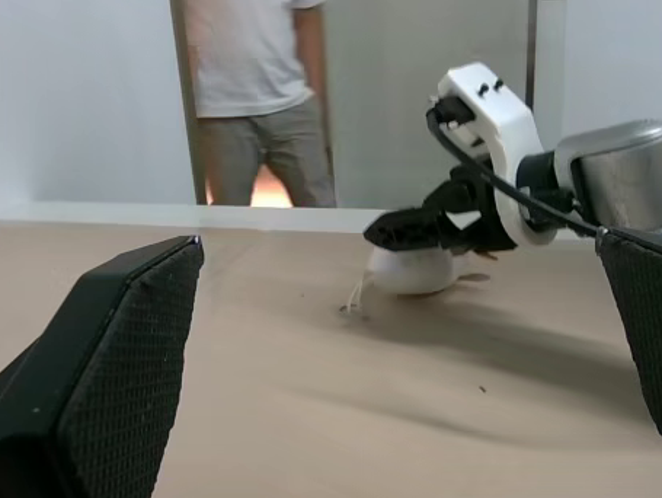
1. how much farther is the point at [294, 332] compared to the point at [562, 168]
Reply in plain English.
It's 8.6 cm farther away.
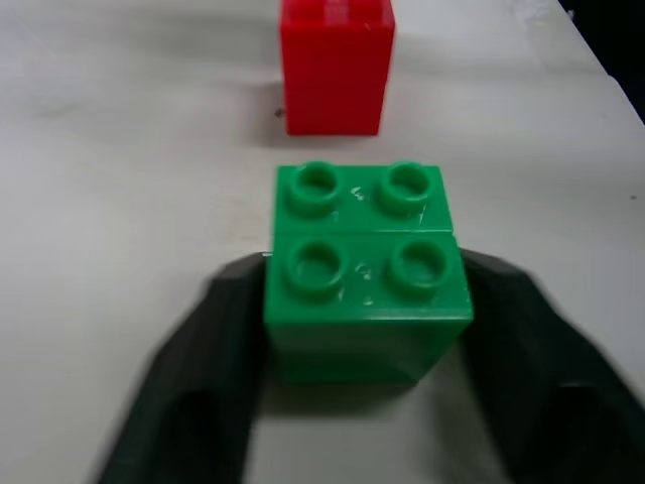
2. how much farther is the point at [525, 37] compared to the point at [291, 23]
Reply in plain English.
It's 6.6 cm farther away.
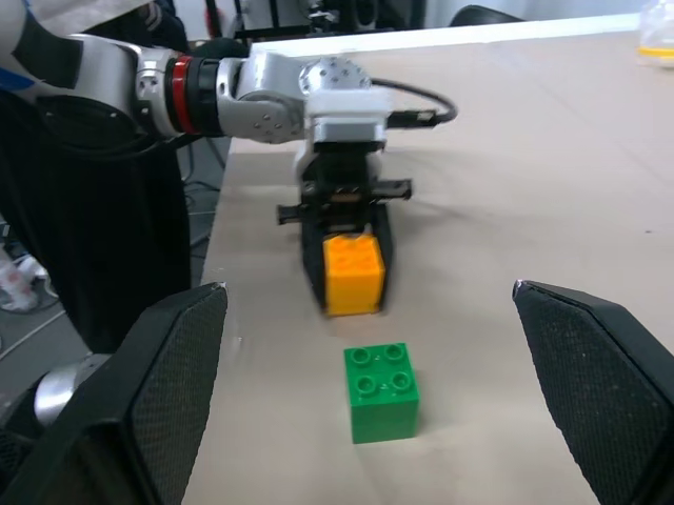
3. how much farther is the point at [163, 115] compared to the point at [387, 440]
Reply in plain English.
It's 11.2 cm farther away.
